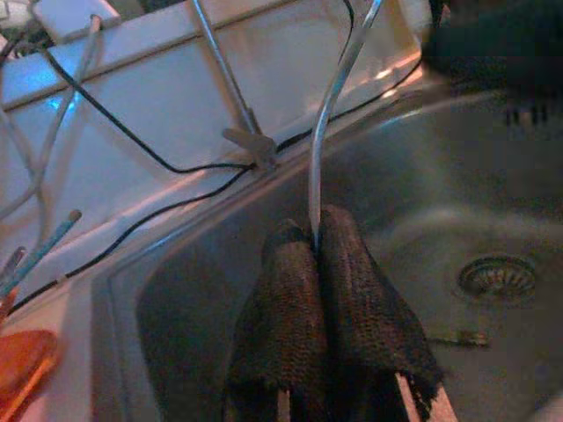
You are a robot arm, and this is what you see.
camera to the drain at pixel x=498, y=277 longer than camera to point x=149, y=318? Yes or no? Yes.
